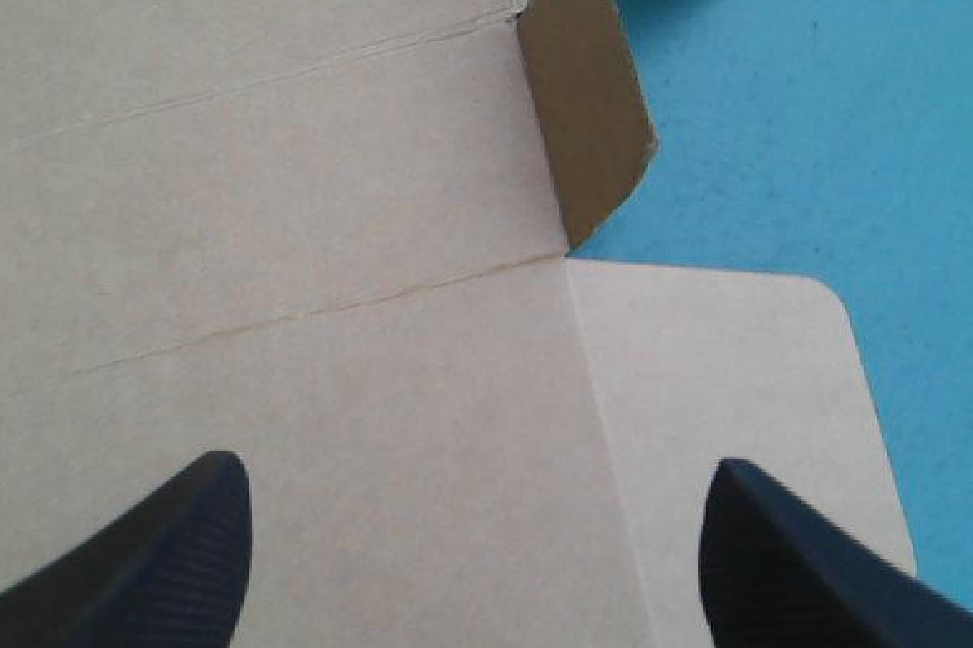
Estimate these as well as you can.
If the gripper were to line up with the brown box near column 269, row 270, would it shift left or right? Left.
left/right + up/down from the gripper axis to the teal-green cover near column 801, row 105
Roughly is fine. Right by 13 centimetres and up by 3 centimetres.
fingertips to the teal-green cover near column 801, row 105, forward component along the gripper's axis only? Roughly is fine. 22 centimetres.
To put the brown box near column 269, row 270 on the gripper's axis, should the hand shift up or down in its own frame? Down.
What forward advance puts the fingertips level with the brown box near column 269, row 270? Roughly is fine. 21 centimetres.
